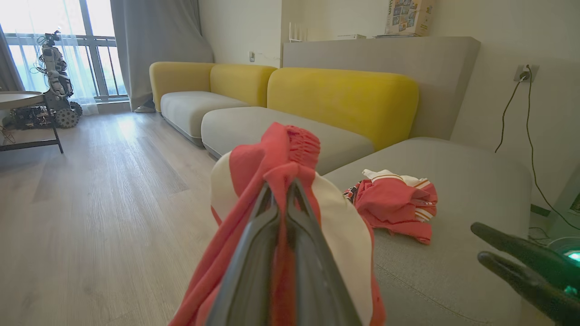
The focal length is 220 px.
The camera sees pixel (369, 158) at a depth of 88.2 centimeters.
The camera sees pixel (481, 218) at a depth of 51.8 centimeters.
The camera sees pixel (473, 44) at a depth of 113.3 centimeters.
The camera sees pixel (344, 31) at a depth of 189.7 centimeters.
The camera sees pixel (353, 190) at a depth of 53.1 centimeters.
The camera sees pixel (340, 181) at a depth of 69.4 centimeters.
